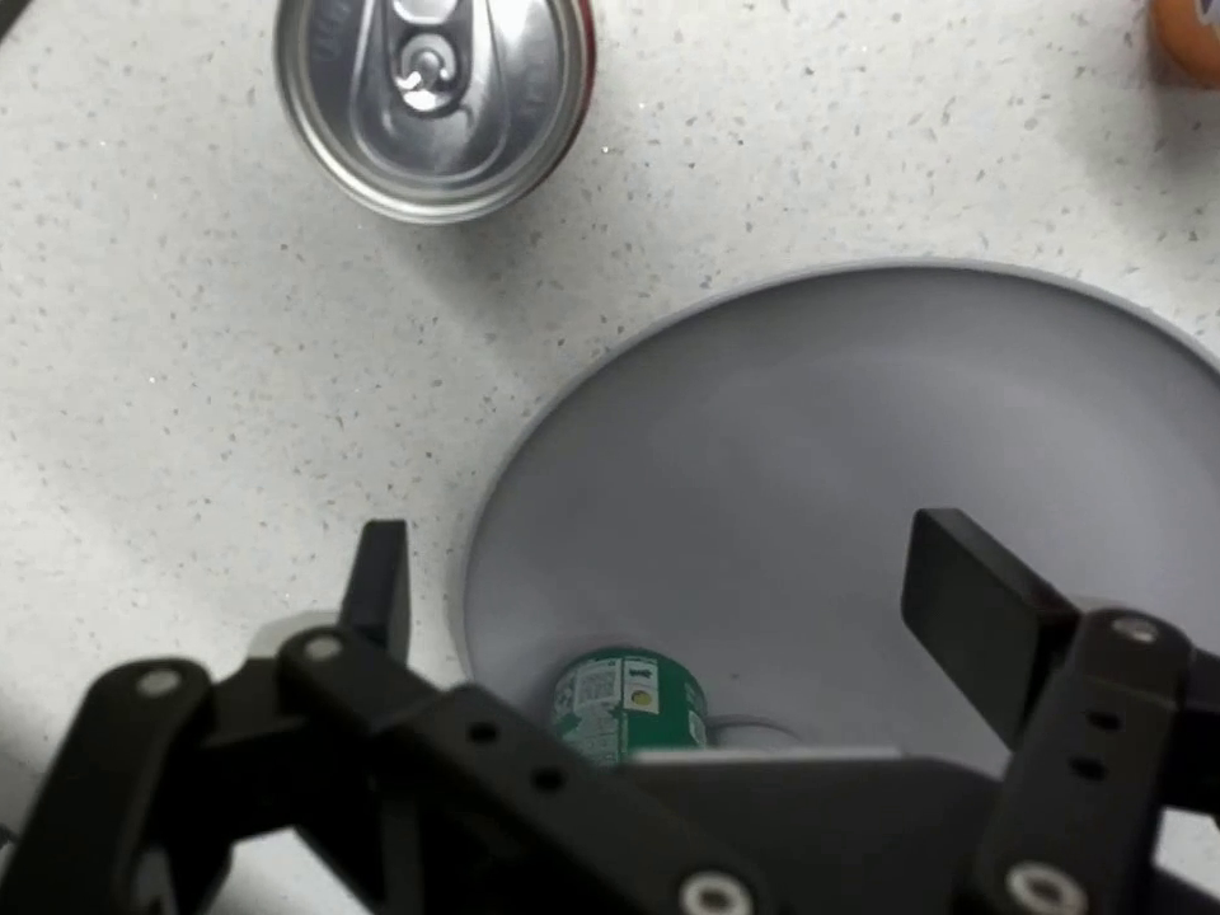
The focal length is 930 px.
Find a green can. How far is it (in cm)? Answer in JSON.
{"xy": [627, 704], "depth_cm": 31.1}
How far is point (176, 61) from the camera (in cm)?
26.3
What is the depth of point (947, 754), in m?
0.344
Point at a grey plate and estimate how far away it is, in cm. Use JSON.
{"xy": [807, 445], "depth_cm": 29.3}
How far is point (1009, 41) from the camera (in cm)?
23.7
